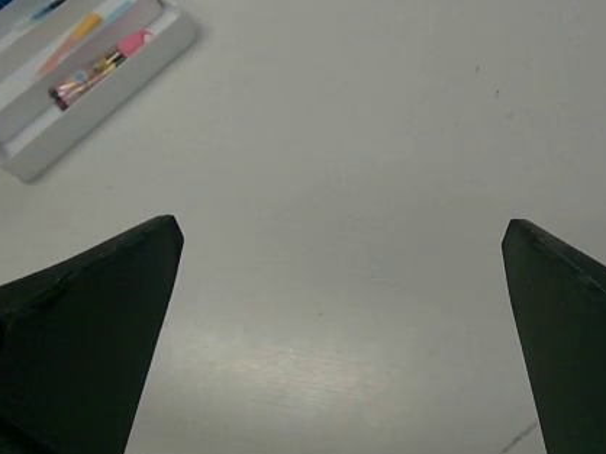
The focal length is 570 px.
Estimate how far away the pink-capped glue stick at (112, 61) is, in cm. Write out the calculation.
Actual size ≈ 13.3 cm
Opposite edges: (55, 100), (150, 36)
Apparent size = sqrt((150 - 55)^2 + (100 - 36)^2) = 115 px
Depth = focal length * actual size / apparent size = 570 * 13.3 / 115 = 65.9 cm
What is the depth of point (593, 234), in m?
0.466
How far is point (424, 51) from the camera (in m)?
0.601
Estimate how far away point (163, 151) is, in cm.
61.5
